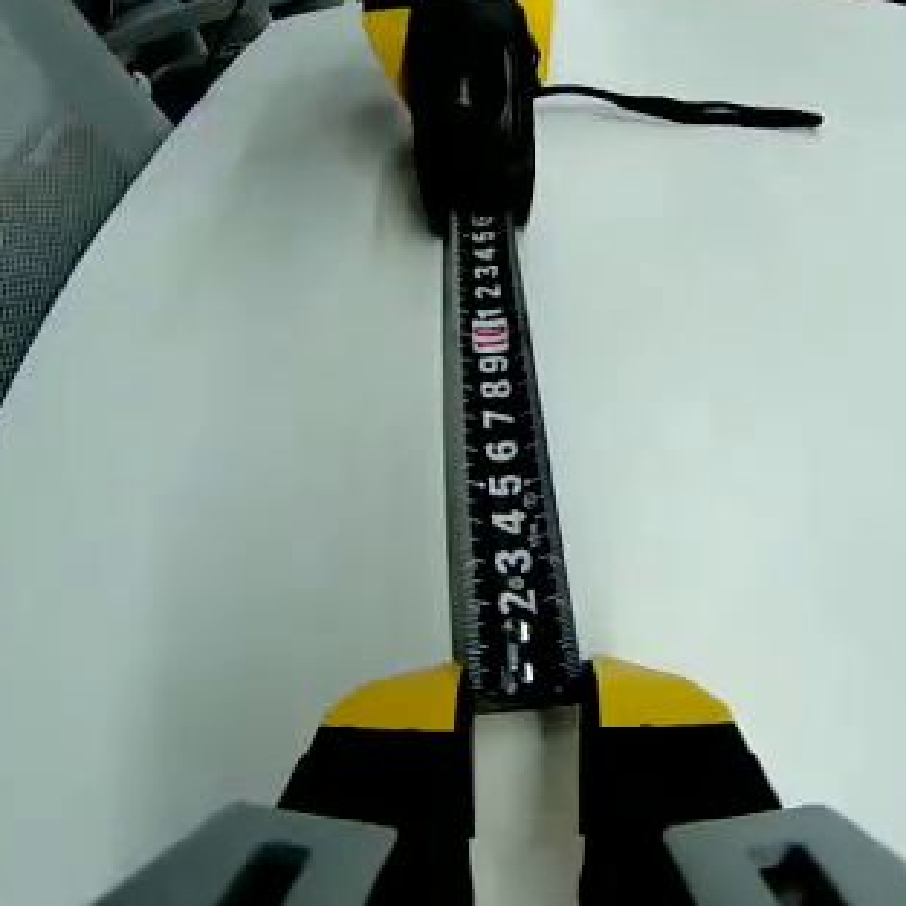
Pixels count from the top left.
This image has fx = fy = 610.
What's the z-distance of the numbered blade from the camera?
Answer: 4.9 inches.
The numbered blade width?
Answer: 0.9 inches.
